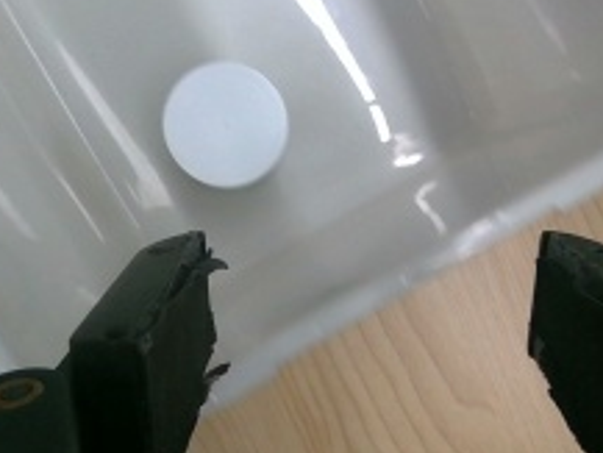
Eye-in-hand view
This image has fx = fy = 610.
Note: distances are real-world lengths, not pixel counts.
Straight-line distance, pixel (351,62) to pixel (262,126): 64 mm.
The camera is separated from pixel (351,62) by 252 mm.
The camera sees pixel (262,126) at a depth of 210 mm.
